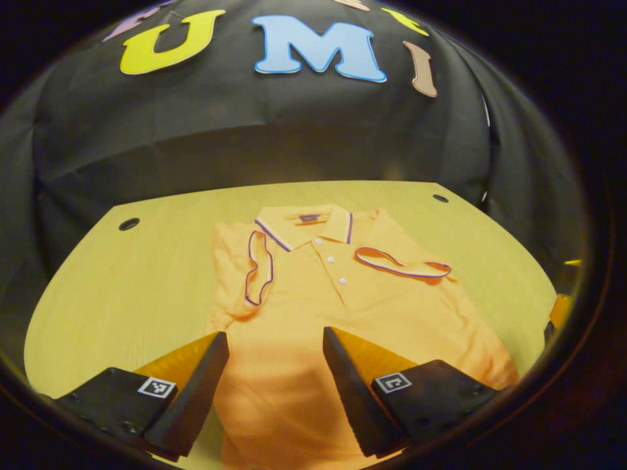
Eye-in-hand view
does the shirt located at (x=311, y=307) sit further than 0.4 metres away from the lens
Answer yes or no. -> no
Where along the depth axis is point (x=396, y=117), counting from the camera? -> I'd estimate 49.2 centimetres.
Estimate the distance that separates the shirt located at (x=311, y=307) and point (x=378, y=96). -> It's about 62.3 centimetres.
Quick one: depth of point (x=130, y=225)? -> 33.3 centimetres.
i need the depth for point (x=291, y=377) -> Its depth is about 14.4 centimetres.
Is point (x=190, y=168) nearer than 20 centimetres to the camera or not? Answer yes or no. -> no
